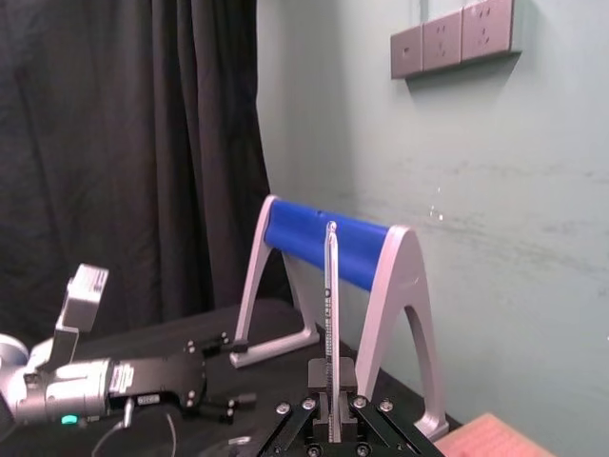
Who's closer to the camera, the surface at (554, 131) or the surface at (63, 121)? The surface at (554, 131)
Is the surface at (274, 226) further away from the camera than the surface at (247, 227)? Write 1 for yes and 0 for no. 0
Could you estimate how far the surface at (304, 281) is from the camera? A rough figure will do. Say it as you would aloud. Sixty-seven centimetres
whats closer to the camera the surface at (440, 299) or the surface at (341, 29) The surface at (440, 299)
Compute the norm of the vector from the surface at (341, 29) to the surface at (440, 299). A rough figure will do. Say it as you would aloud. Seventy-one centimetres
